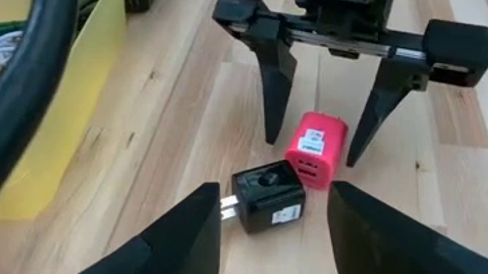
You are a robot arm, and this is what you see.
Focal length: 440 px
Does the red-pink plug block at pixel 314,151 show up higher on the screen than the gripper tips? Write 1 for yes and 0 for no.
1.
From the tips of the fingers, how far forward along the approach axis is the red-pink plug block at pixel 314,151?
16.3 cm.
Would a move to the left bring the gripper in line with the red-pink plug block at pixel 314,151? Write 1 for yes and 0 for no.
0
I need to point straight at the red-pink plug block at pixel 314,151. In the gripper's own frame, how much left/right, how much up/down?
3.8 cm to the right; 5.6 cm down.
